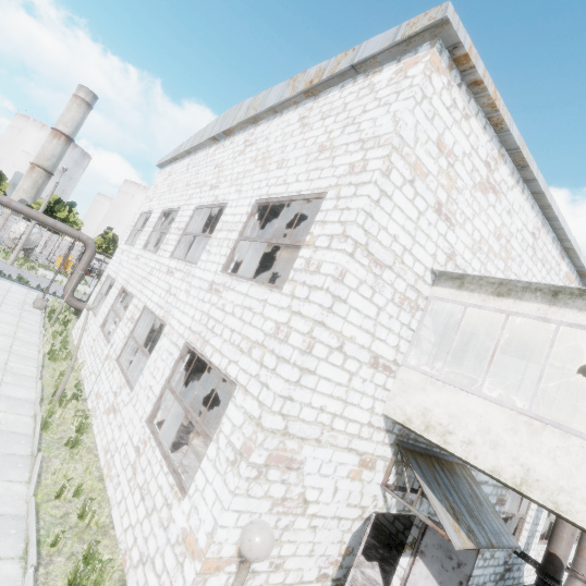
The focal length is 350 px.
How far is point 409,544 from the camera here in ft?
29.1

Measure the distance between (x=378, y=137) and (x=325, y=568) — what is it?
801 centimetres

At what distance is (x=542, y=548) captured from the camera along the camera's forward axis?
1446cm

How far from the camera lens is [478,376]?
923 centimetres

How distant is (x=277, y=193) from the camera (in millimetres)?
8209

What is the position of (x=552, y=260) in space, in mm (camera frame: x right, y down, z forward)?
(7724, -981, 10608)

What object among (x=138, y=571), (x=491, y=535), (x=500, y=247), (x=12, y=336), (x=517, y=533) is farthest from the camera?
(x=12, y=336)

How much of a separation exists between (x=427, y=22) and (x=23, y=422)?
13061mm

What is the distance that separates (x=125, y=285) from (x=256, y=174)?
8905 millimetres

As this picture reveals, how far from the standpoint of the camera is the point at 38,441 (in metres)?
8.79

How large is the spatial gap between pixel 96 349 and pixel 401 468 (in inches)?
489

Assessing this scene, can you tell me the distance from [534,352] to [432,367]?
5203 millimetres

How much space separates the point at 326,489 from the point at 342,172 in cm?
582

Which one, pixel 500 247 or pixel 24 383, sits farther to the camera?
pixel 24 383

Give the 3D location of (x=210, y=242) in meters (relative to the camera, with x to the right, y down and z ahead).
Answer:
(-2.39, -1.49, 9.99)

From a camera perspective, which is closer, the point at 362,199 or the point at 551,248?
the point at 362,199

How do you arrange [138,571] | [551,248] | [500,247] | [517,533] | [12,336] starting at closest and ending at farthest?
[138,571]
[500,247]
[551,248]
[517,533]
[12,336]

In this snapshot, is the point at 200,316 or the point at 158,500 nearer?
the point at 158,500

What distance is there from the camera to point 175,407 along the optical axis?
572 inches

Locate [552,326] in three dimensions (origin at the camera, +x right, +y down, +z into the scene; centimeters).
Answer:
(586, 73, 811)

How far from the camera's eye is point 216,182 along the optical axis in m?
11.9

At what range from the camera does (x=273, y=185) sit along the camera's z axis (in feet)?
27.9

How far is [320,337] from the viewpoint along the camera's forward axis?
5702 mm
